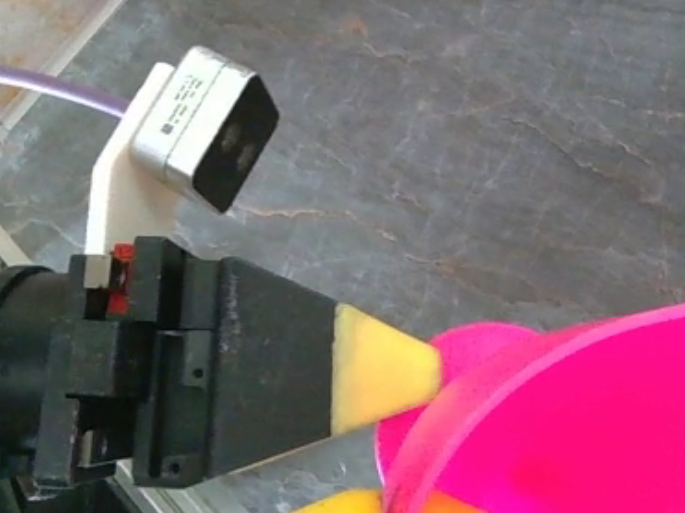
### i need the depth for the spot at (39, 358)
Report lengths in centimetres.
~20.5 cm

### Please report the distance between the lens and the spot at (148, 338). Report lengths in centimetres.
~19.9 cm

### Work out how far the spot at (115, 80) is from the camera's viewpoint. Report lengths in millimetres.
~544 mm

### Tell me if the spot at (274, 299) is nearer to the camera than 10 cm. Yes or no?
no

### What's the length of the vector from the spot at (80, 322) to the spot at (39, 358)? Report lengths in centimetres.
~2.9 cm

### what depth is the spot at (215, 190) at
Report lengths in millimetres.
~242 mm

